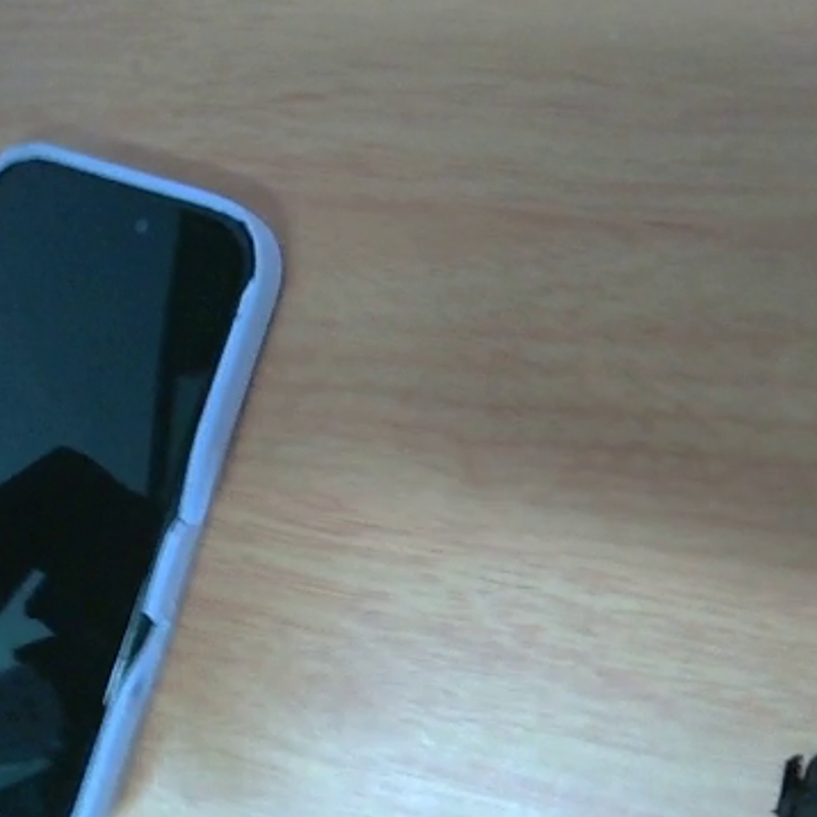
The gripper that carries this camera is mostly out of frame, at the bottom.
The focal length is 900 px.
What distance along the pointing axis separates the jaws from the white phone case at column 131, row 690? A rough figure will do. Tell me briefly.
Close to 9 cm.

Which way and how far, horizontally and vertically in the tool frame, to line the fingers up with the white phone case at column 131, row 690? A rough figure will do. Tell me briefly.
Go 5 cm left and 6 cm down.

